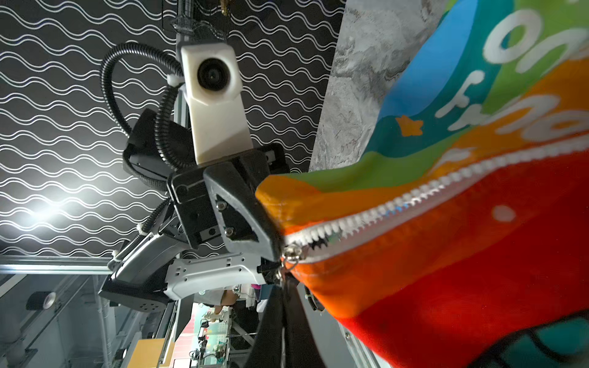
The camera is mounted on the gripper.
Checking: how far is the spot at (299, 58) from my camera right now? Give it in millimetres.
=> Looks like 599 millimetres.
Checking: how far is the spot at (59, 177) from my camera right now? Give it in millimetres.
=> Looks like 559 millimetres.
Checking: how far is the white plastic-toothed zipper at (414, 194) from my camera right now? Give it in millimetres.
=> Looks like 88 millimetres.
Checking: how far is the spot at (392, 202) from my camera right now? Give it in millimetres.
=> Looks like 88 millimetres.
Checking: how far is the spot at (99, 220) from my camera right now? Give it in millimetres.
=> Looks like 617 millimetres.
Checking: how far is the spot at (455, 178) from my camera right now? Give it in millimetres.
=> Looks like 87 millimetres.
